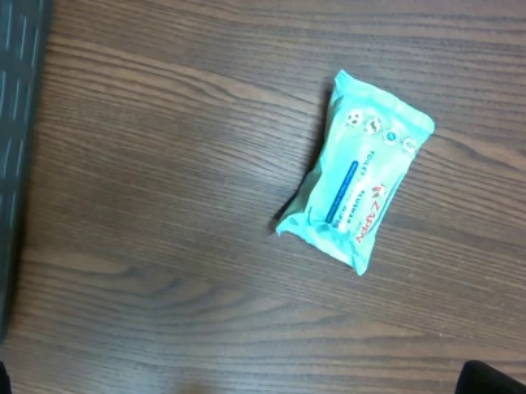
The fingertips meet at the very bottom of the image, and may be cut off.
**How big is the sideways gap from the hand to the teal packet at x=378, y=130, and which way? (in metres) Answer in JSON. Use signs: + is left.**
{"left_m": -0.109}

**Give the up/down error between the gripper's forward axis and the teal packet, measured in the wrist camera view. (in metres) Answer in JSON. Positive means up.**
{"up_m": 0.007}

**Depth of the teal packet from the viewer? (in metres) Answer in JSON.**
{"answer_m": 0.302}

